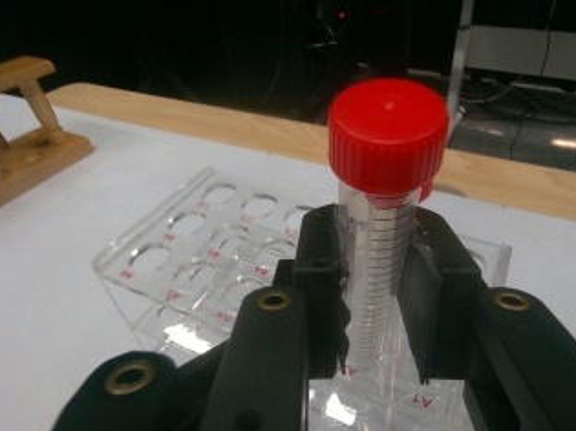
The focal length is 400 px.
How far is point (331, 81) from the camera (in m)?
1.84
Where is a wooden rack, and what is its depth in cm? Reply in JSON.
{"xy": [33, 157], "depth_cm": 34.5}
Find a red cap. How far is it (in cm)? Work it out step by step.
Pixel: (388, 119)
Edges: (330, 136), (445, 136)
Size in pixels = 445 - 330 = 115 px
True size: about 1.6 cm
Depth = focal length * true size / size in pixels = 400 * 1.6 / 115 = 5.6 cm
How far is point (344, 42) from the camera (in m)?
1.85
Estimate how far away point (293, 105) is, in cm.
158.1
